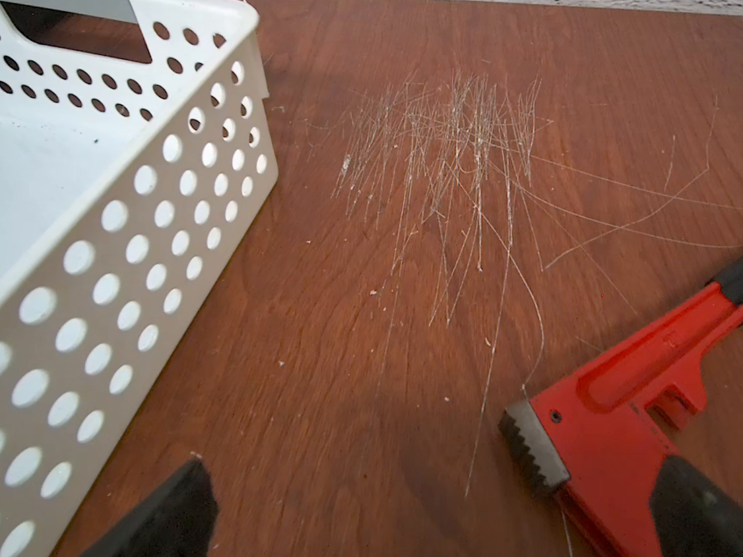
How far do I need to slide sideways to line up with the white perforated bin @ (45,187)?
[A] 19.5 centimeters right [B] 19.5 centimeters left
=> [B] 19.5 centimeters left
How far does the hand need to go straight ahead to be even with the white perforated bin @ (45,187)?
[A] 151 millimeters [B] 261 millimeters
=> [A] 151 millimeters
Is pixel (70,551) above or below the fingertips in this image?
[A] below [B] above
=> [A] below
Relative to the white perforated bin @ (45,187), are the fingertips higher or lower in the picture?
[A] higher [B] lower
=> [B] lower
